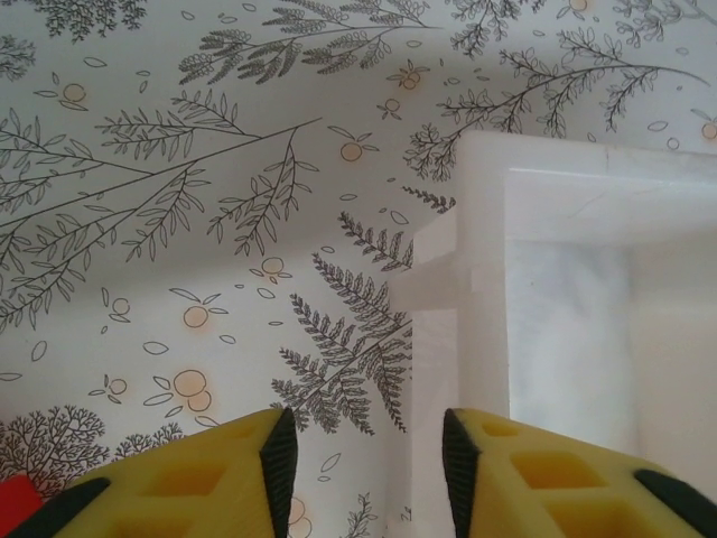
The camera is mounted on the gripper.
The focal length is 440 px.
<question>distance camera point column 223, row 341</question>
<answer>16.3 cm</answer>
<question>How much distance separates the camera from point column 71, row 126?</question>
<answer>16.2 cm</answer>
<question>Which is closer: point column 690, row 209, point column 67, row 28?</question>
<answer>Point column 690, row 209</answer>
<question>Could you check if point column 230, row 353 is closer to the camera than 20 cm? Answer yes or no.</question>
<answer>Yes</answer>
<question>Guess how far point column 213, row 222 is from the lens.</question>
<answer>16.7 cm</answer>
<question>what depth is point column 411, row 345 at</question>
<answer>17.4 cm</answer>
